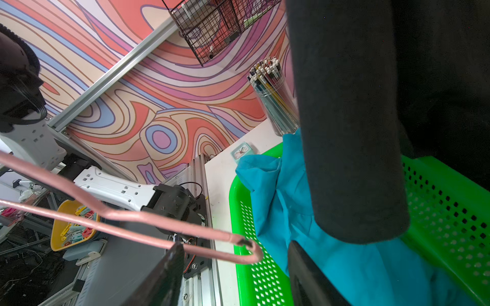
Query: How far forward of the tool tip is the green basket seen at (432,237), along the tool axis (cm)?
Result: Depth-wise, along the approach, the green basket seen at (432,237) lies in front of the fingers by 8.5cm.
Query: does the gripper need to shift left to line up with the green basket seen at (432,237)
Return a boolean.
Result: False
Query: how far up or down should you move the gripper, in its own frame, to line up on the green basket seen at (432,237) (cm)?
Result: In the gripper frame, the vertical correction needed to align with the green basket seen at (432,237) is 9.4cm down.
